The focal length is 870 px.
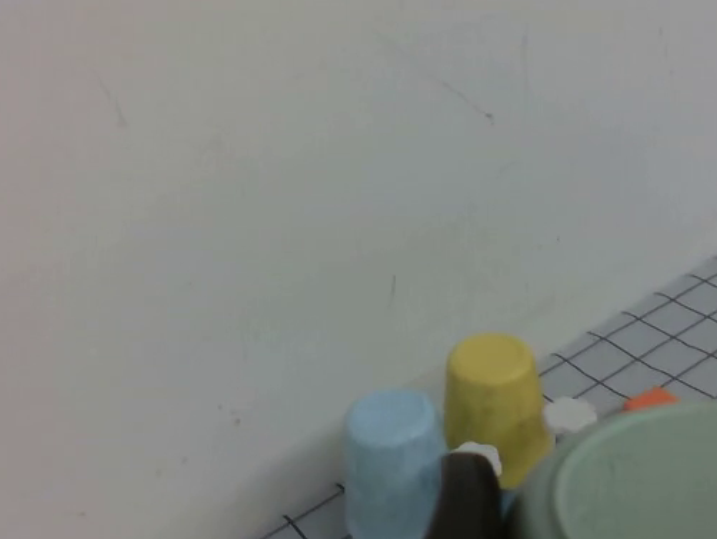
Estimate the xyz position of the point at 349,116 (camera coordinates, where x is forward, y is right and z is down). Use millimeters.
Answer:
(597, -6, -104)

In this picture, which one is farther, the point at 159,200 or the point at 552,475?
the point at 159,200

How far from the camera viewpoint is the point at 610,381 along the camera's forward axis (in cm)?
76.8

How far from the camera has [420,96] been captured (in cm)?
62.1

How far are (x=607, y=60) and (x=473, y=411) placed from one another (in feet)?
1.061

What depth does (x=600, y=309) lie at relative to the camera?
32.74 inches

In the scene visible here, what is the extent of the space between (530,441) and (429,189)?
0.668 feet

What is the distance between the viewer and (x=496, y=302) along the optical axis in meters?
0.745

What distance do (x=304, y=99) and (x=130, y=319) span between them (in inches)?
7.13

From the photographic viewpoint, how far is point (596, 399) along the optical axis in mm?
748

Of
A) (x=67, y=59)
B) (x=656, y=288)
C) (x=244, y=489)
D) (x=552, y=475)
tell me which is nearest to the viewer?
(x=552, y=475)

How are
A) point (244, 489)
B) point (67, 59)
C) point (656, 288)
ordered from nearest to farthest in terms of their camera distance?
point (67, 59) → point (244, 489) → point (656, 288)

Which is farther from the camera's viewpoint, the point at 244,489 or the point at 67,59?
the point at 244,489

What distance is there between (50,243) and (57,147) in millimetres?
57

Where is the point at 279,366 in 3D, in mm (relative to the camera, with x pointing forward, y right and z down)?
(643, -59, 72)

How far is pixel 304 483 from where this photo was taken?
70.9 cm

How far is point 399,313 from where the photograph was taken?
0.688 metres

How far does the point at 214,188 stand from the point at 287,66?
90mm

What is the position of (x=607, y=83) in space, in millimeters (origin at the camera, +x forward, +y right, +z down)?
(716, 205, -153)

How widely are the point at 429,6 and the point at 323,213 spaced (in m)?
0.158

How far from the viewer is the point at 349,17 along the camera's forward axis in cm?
57.1

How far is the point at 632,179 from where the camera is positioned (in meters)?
0.780

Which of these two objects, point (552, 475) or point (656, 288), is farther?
point (656, 288)
